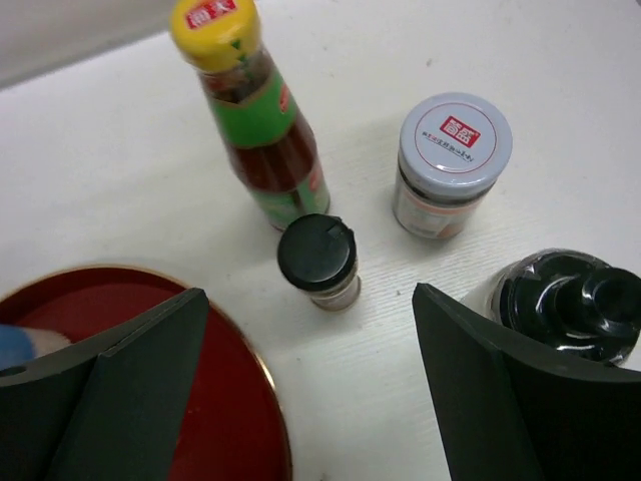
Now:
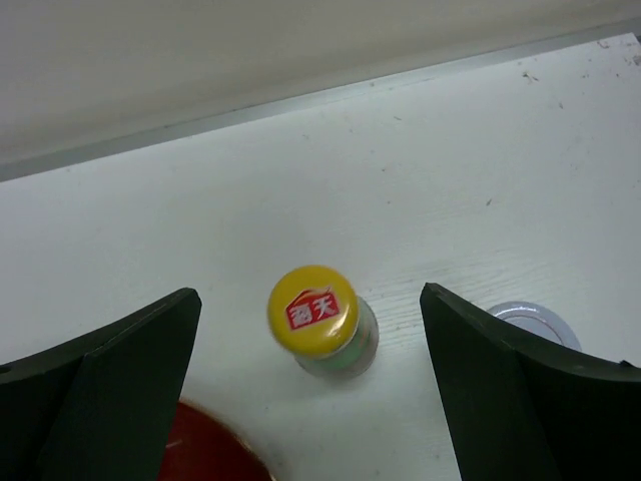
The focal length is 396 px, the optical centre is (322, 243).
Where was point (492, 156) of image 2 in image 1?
[428, 23]
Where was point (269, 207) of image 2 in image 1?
hidden
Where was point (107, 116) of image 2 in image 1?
[46, 31]
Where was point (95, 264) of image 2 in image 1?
[49, 172]
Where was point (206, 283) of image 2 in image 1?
[161, 172]
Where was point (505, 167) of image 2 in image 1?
[441, 31]
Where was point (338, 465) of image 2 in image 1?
[303, 316]
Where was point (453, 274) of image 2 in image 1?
[399, 130]
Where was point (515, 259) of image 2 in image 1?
hidden
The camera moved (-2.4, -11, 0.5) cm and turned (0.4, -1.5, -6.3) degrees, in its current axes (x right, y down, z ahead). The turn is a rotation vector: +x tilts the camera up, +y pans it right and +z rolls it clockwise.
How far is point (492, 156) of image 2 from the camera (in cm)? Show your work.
Match in image 1: (428, 23)
Lens distortion: small
Without the rotation = (428, 23) rotated by (-0.4, 1.5, 6.3) degrees = (462, 38)
Parallax in y = 38 - 156 = -118 px
Pixels from centre = 38 - 243 = -205 px
Depth = (focal length * move down - pixels from centre * move ahead) / parallax = (396 * (-11) - (-205) * 0.5) / (-118) = (-4356 - (-102.5)) / (-118) = -4253.5 / (-118) = 36.0 cm
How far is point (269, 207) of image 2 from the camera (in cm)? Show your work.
Match in image 1: hidden, so can't triangulate
Depth by eye: about 36.3 cm
